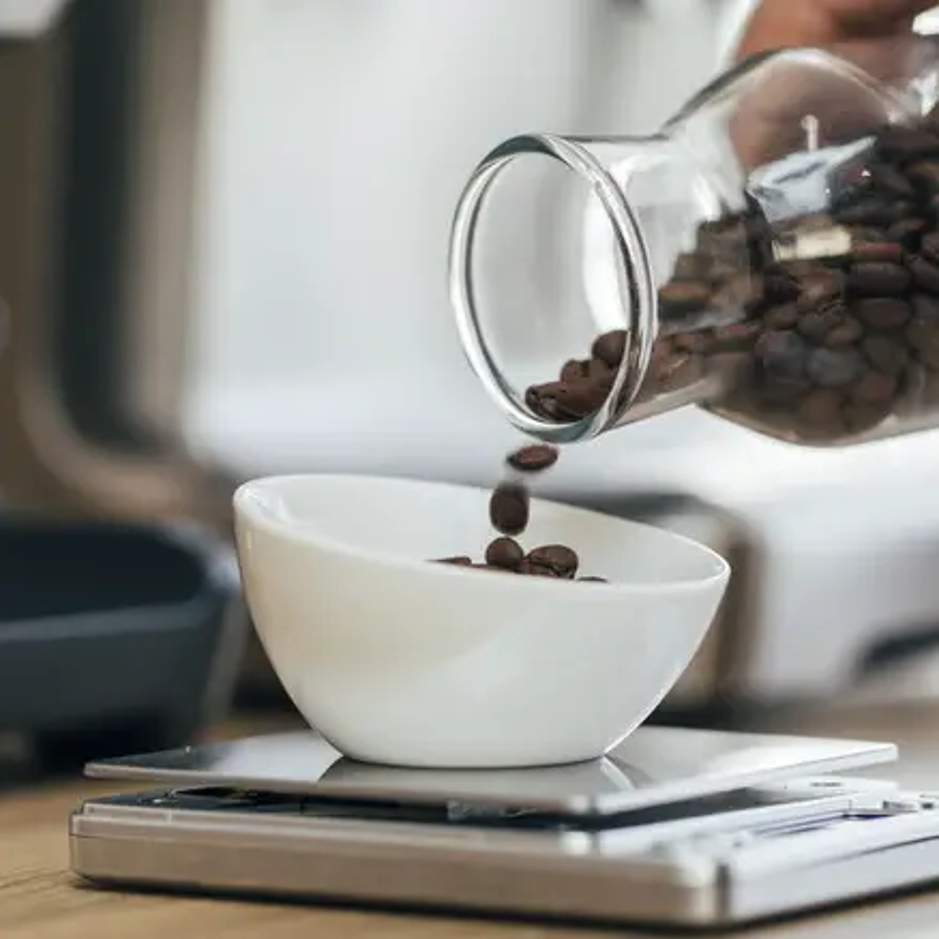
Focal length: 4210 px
Estimate the camera's range to the stainless steel scale platform at column 541, row 830. (Unit: mm)
Answer: 686 mm.
How long would the jar mouth be if I held it up to a ruler, in mm?
Answer: 53 mm.
The bowl rim at column 451, row 571 is how far from the white ceramic bowl at column 461, row 622, in mm?
Answer: 9 mm.
how big is the bowl rim at column 451, row 571 lengthwise
(Unit: mm)
Answer: 85 mm.
